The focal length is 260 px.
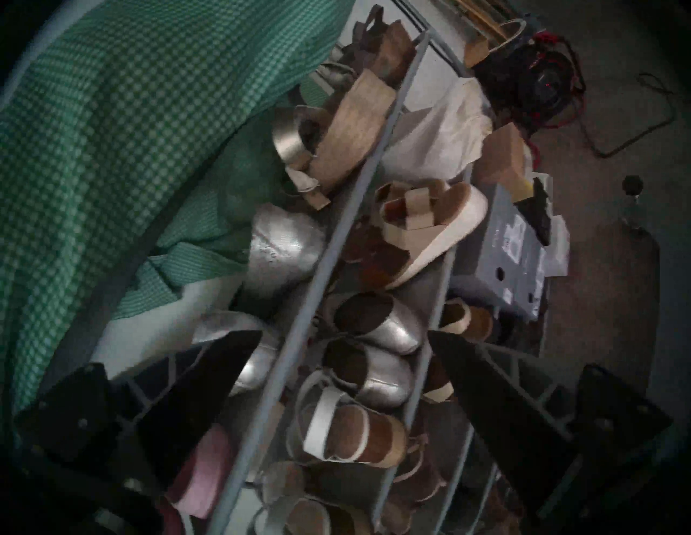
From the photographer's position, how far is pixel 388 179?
0.498m

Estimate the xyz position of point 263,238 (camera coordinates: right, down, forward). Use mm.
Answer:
(-73, -25, 238)

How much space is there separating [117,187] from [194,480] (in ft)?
0.710

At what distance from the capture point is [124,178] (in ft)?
0.420

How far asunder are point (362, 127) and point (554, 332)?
0.743 m

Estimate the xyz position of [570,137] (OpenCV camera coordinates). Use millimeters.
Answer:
(890, -502, 856)

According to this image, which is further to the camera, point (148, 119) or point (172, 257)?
point (172, 257)

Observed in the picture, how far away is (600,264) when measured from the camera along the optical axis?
61.2cm

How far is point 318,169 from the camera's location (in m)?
0.314

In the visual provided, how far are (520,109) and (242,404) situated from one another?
1.459 m

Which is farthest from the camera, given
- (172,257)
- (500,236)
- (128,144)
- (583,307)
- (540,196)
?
(583,307)

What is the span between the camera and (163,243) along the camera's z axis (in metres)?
0.379

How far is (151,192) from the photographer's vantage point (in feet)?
0.479

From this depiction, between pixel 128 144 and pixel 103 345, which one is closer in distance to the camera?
pixel 128 144

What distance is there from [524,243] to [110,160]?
1.920ft

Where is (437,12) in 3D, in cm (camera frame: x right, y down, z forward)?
(49.1, -132.5, 111.6)

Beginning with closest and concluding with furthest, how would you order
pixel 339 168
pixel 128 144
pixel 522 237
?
pixel 128 144 → pixel 339 168 → pixel 522 237

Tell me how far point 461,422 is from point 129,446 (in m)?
0.449

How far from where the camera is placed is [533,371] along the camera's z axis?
70mm

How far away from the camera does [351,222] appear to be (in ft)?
0.872

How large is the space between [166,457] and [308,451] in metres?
0.221

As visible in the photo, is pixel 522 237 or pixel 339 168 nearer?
pixel 339 168

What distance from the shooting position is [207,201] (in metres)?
0.429
